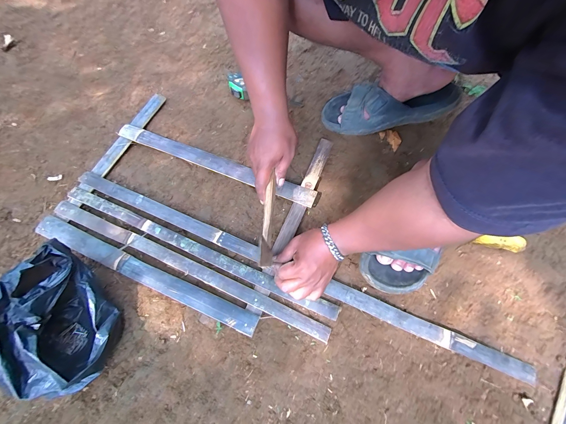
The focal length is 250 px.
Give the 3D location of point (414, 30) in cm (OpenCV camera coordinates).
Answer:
(9.1, -12.6, 17.3)

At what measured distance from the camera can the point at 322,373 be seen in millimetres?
412

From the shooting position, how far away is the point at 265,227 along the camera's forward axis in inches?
16.33

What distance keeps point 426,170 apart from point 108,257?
1.760ft

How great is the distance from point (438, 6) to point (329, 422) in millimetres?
512

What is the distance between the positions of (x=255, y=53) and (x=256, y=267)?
35.2 cm

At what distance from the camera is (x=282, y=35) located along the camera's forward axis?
0.359m

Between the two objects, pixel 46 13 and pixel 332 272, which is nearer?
pixel 332 272

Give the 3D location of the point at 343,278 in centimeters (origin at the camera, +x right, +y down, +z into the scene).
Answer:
(11.3, 12.3, 46.4)

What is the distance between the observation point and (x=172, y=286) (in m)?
0.449

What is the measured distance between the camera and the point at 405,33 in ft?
0.597

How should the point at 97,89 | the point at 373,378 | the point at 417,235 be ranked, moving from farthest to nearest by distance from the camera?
the point at 97,89, the point at 373,378, the point at 417,235

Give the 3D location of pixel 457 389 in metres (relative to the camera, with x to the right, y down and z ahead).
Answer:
(0.278, 0.284, 0.397)

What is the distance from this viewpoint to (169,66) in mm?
698

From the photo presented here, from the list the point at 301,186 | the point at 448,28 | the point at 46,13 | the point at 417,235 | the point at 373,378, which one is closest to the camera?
the point at 448,28

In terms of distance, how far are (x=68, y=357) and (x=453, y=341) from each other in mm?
624

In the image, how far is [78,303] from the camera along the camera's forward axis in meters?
0.440

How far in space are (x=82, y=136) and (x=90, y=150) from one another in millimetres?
62

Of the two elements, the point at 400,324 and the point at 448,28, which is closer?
the point at 448,28

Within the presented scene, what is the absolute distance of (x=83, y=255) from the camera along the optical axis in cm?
48.4

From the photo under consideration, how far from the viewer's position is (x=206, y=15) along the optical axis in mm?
776

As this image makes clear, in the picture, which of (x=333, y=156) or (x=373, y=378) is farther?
(x=333, y=156)

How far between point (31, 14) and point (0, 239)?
79.4 cm
